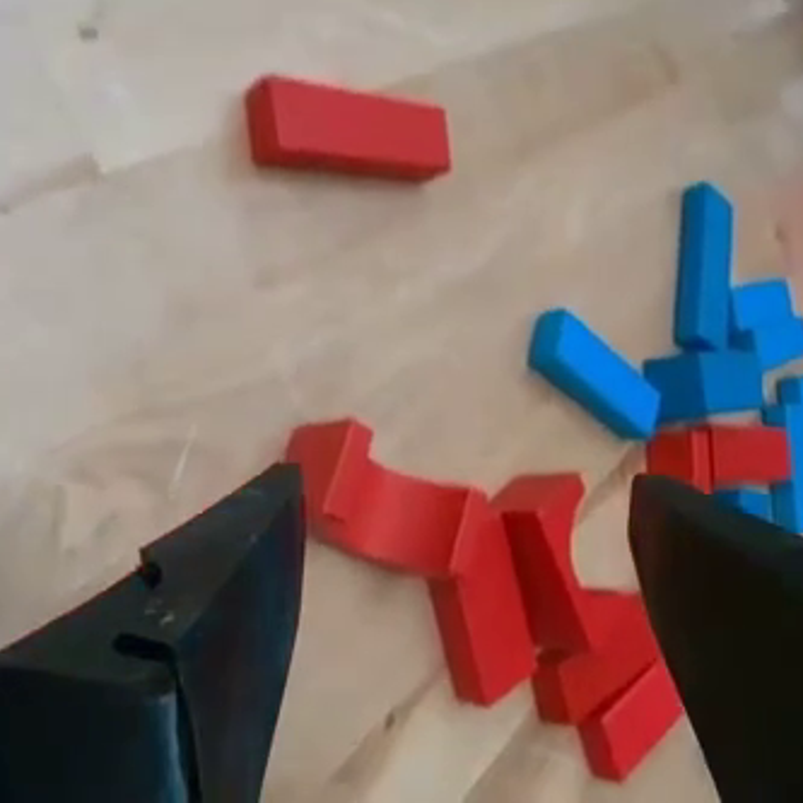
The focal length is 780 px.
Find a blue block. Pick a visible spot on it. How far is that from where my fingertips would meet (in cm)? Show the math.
Where the fingertips would meet: at (474, 513), depth ≈ 11.0 cm
Blue block: at (575, 360), depth ≈ 32.4 cm
Forward = object depth - fingertip depth = 32.4 - 11.0 = 21.4 cm
Right of the fingertips ≈ 6.2 cm
Down from the fingertips ≈ -2.6 cm
Straight-line distance = sqrt(forward^2 + right^2 + down^2) = sqrt(21.4^2 + 6.2^2 + (-2.6)^2) = 22.4 cm
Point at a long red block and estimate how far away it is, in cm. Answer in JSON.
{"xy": [628, 727], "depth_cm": 31.6}
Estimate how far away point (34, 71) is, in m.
0.208
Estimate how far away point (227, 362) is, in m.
0.235
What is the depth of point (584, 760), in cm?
31.7
